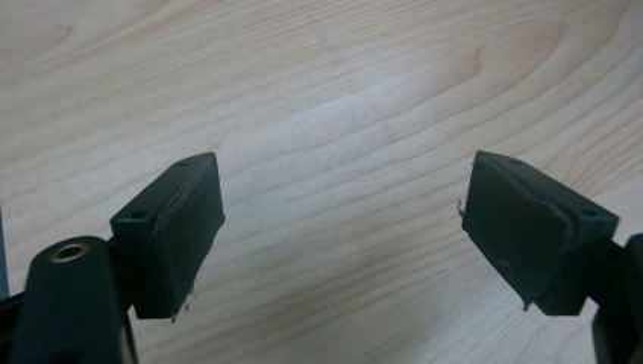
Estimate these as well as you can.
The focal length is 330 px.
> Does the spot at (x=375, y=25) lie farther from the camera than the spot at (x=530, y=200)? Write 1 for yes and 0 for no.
1
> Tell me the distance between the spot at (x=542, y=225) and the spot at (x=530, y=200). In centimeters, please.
0.6
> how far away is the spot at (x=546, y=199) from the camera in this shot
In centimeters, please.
7.3
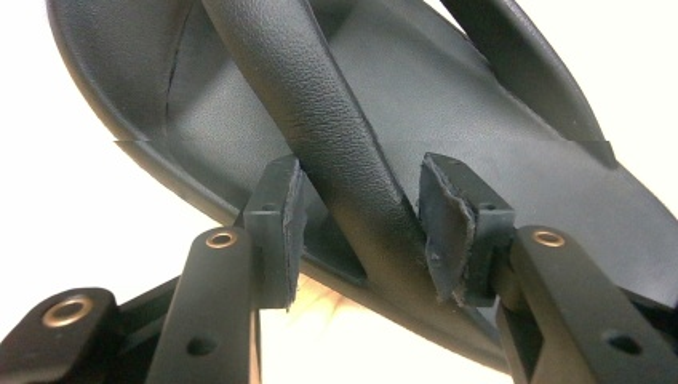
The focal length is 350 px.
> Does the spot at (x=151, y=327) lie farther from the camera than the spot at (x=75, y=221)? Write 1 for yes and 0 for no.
0
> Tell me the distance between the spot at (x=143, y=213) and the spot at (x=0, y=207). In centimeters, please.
5.1
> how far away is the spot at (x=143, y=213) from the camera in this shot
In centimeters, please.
13.6
